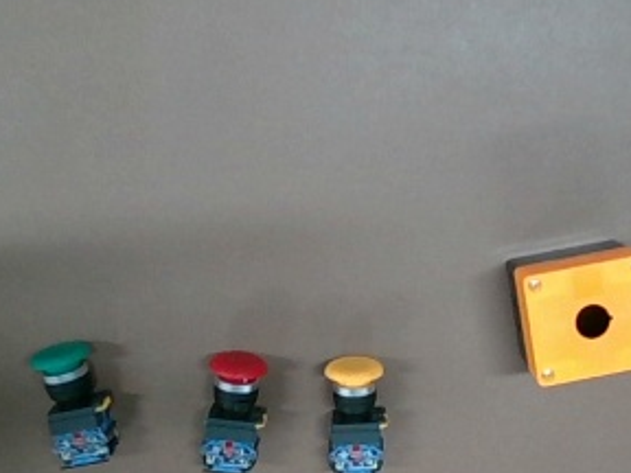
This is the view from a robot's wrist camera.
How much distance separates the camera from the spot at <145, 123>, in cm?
~55.7 centimeters
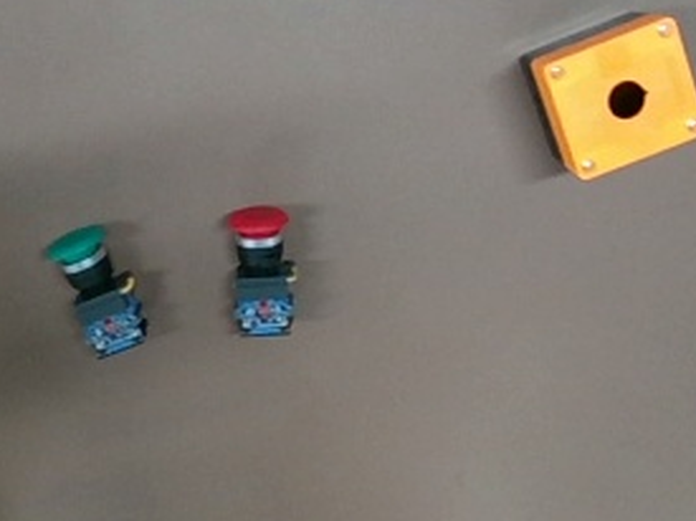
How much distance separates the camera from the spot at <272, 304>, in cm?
~61.3 centimeters
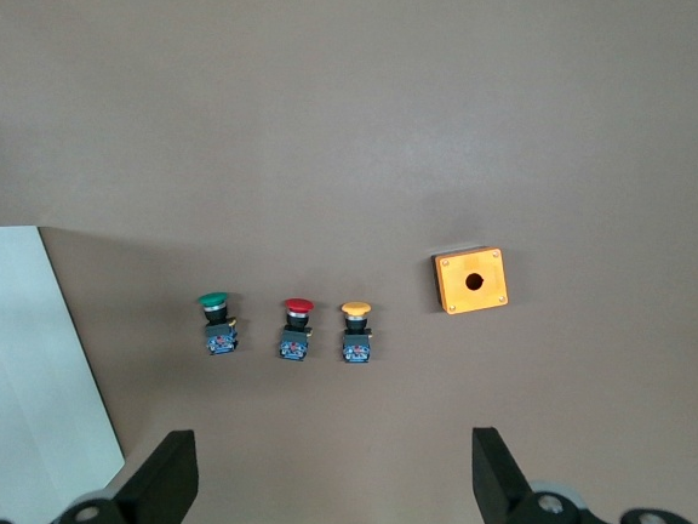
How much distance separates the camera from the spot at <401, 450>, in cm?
~66.5 centimeters
